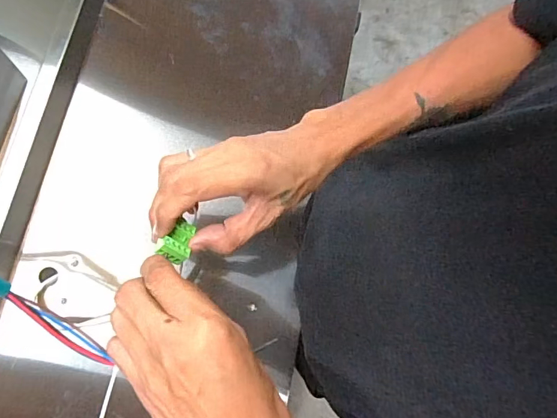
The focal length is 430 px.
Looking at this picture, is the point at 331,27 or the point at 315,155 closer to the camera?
the point at 315,155

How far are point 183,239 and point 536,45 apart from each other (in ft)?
1.034

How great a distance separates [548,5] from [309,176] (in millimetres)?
216

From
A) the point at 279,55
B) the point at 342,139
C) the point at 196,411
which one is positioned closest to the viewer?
the point at 196,411

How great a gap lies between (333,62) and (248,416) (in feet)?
1.612

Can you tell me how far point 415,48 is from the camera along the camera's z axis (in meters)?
1.580

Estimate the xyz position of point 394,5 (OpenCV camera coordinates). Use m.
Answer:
(0.401, -0.743, 1.608)

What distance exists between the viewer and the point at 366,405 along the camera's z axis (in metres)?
0.468

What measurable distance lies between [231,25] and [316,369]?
0.427 m

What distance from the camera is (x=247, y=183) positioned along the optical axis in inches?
12.11

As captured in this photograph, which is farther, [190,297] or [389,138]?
[389,138]

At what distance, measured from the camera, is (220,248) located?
0.328 m

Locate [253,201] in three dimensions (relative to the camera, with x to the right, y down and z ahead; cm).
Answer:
(-2.2, -0.7, 33.1)

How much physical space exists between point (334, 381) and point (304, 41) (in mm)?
423

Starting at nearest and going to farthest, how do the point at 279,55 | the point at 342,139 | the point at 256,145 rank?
the point at 256,145 < the point at 342,139 < the point at 279,55

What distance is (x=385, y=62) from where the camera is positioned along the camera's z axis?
1.564m

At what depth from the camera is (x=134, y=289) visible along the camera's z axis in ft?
0.862

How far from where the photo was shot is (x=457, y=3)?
1.647 meters

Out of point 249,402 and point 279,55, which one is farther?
point 279,55

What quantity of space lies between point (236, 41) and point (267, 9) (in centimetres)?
6.6

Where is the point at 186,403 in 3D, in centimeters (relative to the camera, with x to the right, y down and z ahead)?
(-5.3, 10.6, 24.1)

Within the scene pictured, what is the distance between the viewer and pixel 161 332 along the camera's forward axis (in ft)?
0.798

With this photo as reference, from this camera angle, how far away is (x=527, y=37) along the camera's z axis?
0.374 m
